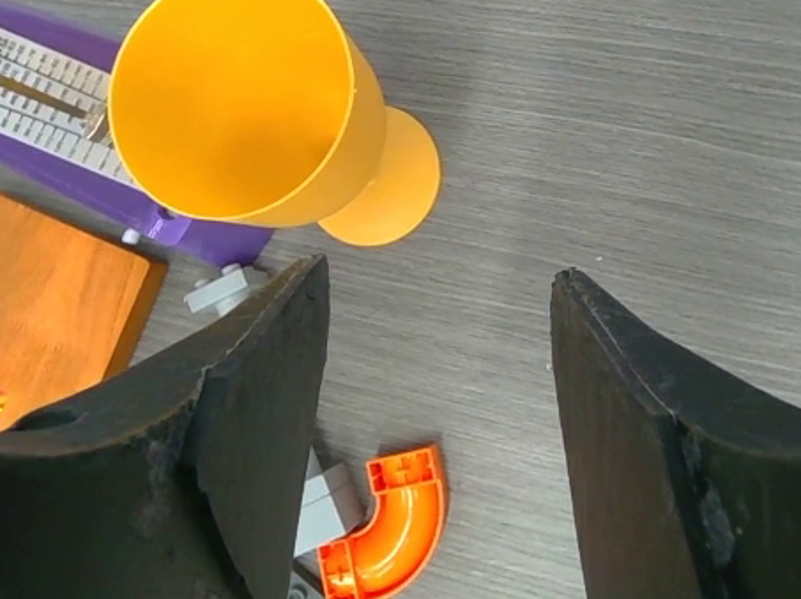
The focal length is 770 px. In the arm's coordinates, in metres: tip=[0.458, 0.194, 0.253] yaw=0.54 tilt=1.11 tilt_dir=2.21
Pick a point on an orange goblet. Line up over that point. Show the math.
Orange goblet: at (243, 96)
Where the gripper would land: (530, 332)
Error right in the picture ≈ -0.104 m
Error up in the picture ≈ 0.089 m
Picture right, in the arm's axes = (cos(yaw), sin(yaw)) = (cos(0.54), sin(0.54)) = (0.858, 0.514)
Picture up, in the arm's axes = (-sin(yaw), cos(yaw)) = (-0.514, 0.858)
Move = error right × picture right + error up × picture up = -0.104 × (0.858, 0.514) + 0.089 × (-0.514, 0.858) = (-0.135, 0.023) m
Target = tip + move = (0.458, 0.194) + (-0.135, 0.023) = (0.323, 0.217) m
Length of the move = √((-0.135)² + 0.023²) = 0.137 m
Lined up to begin with (within 0.02 m)? 0.137 ≥ 0.02, so no
